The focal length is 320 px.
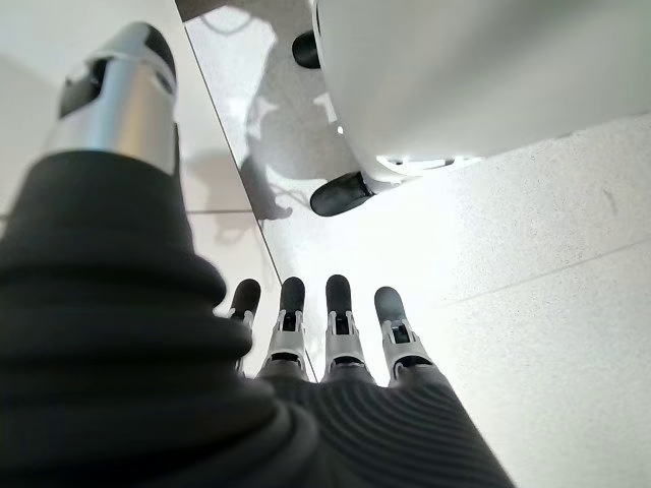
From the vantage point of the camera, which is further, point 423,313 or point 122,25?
point 423,313

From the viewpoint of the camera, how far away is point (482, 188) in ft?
1.92

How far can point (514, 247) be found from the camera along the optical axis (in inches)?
23.15

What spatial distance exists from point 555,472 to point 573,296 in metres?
0.30

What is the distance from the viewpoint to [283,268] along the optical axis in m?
0.60

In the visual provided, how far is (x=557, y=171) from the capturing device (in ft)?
1.91

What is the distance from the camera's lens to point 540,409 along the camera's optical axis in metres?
0.58

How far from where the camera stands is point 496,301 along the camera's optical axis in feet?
1.93

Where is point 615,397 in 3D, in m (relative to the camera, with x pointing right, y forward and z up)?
(0.550, 0.582, -0.304)

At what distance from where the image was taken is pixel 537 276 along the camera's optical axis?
588 millimetres

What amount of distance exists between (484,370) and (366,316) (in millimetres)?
222

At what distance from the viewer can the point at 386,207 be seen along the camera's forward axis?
23.34 inches

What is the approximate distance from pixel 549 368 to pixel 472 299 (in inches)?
6.95

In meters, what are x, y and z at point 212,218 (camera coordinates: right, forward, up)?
(-0.119, 0.410, 0.010)

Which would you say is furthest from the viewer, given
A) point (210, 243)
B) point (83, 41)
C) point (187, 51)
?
point (187, 51)

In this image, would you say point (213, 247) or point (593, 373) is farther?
point (593, 373)

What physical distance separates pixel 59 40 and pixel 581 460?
0.92 m

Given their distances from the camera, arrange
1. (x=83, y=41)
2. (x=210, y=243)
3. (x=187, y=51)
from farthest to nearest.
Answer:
(x=187, y=51), (x=210, y=243), (x=83, y=41)

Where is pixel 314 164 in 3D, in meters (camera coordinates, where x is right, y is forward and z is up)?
(0.019, 0.601, 0.116)

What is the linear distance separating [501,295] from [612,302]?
0.635ft

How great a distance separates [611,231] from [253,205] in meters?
0.64

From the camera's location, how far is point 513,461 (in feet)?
1.86
